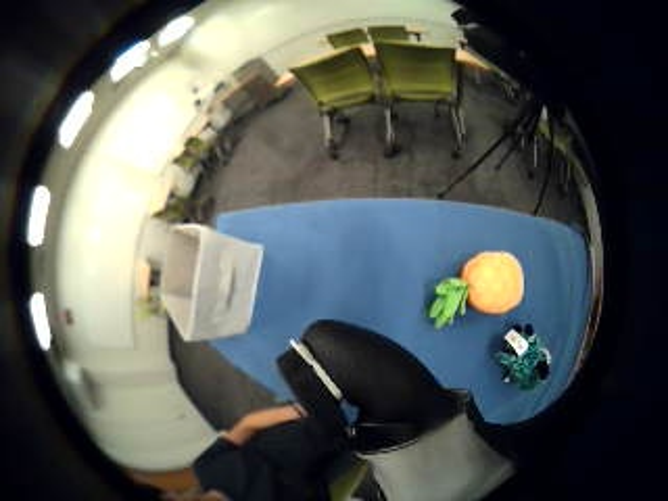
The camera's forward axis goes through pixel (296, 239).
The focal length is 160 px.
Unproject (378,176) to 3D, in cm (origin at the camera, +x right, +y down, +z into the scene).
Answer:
(58.7, -45.5, 103.6)

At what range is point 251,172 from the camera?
1.832 m

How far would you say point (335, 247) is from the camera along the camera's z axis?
1.059ft

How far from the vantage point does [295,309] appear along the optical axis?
1.080ft

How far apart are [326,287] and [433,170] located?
115.1 cm

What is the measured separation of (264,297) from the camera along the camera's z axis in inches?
14.86

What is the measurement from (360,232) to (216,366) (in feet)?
6.907

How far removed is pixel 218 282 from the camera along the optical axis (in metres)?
0.297

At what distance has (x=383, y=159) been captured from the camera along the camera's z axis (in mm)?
1043

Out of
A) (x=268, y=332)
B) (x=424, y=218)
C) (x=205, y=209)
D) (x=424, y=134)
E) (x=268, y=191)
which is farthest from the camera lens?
(x=205, y=209)

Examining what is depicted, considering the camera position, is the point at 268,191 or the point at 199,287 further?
the point at 268,191

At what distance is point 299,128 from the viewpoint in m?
1.634

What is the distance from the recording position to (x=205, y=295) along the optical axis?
273mm

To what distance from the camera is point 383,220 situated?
28.8 cm

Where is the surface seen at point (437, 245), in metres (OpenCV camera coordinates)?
(0.245, 0.010, 0.226)

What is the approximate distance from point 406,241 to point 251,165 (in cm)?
201.3

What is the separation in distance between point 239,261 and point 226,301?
9.0 centimetres

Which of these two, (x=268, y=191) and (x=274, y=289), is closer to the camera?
(x=274, y=289)

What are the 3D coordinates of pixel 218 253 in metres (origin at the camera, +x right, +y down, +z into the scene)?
(-0.153, 0.027, 0.296)

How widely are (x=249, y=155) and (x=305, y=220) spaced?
6.755ft

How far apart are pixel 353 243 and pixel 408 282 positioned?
124mm

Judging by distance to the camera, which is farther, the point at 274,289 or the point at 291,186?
the point at 291,186

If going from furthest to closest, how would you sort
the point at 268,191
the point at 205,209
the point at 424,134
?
the point at 205,209
the point at 268,191
the point at 424,134
